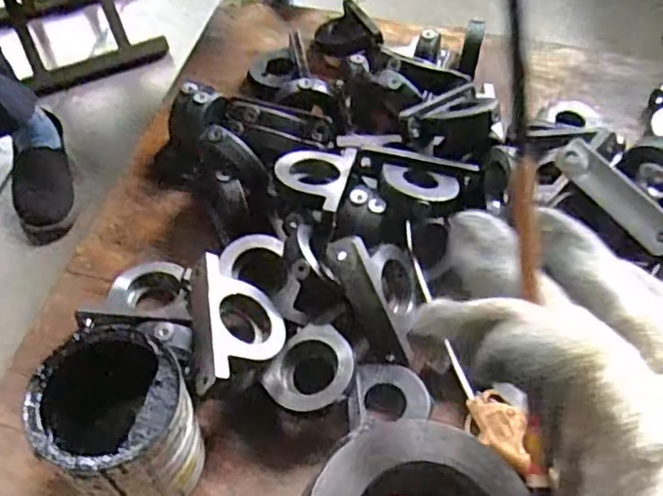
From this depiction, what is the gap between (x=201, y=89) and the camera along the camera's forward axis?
34.59 inches

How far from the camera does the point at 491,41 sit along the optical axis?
1424mm

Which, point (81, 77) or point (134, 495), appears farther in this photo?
point (81, 77)

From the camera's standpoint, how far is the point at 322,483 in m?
0.233

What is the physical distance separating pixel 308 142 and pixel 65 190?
407 millimetres

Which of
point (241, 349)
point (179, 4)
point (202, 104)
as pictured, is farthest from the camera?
point (179, 4)

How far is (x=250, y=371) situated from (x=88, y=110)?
26.75 inches

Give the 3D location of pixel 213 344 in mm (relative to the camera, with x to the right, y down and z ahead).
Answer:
(-111, 91, 626)

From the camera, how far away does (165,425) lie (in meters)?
0.541

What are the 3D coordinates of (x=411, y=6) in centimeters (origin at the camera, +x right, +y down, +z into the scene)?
(16.9, -51.2, 140.4)

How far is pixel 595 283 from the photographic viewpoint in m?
0.232

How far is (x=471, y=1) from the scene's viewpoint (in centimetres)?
142.6

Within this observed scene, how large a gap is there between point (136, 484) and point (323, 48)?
2.371 feet

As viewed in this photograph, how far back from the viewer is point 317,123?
34.18 inches

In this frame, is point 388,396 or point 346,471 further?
point 388,396

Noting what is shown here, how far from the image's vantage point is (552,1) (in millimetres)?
1408

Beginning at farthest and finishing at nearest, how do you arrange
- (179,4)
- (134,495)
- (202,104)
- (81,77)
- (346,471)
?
(179,4), (81,77), (202,104), (134,495), (346,471)

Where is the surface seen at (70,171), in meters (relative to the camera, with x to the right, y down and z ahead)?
(-0.401, -0.117, 1.020)

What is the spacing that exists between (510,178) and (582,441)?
1.949 ft

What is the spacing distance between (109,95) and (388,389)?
2.597 ft

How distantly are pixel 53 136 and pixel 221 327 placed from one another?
54.8cm

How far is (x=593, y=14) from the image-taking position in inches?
54.39

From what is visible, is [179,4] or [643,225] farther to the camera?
[179,4]
